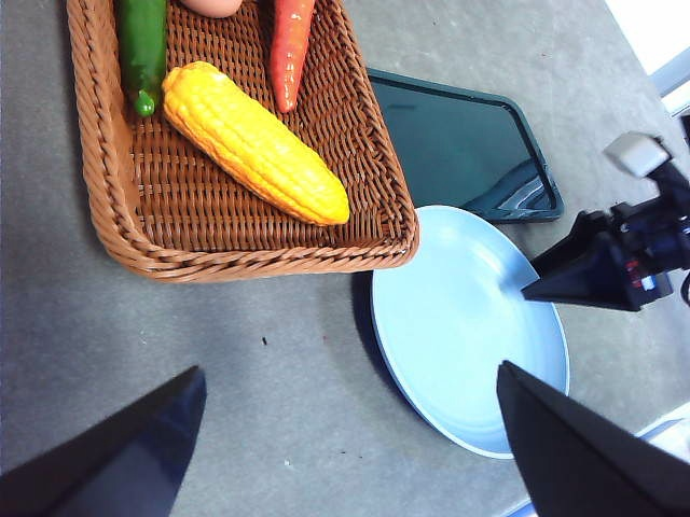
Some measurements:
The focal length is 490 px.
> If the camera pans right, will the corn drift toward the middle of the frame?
no
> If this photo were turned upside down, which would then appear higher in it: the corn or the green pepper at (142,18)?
the corn
